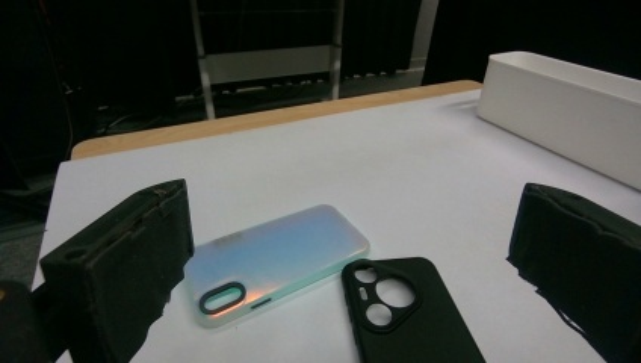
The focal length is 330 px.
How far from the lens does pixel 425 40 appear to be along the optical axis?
2.663m

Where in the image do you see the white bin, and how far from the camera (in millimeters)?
(564,109), 419 millimeters

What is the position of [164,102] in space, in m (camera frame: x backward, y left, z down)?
(-1.642, 0.786, -0.403)

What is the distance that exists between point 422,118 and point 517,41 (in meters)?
0.832

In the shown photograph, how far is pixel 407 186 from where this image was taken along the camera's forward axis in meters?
0.370

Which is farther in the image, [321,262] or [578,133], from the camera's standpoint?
[578,133]

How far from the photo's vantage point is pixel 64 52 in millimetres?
1569

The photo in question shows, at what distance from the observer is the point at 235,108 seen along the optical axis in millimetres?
2029

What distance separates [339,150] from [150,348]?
0.978 ft

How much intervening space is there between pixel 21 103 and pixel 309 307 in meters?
1.399

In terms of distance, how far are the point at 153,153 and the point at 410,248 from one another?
32.3 cm

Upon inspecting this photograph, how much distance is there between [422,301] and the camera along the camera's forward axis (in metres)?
0.234

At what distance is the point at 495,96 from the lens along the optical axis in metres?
0.495

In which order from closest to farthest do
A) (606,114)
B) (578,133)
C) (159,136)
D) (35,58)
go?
(606,114) → (578,133) → (159,136) → (35,58)

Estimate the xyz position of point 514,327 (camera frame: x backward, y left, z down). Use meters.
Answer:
(-0.232, -0.138, 0.103)

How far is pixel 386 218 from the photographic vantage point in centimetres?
32.3

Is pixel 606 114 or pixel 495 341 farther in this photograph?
pixel 606 114

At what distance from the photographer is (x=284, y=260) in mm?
262

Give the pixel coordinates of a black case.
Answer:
[411,318]
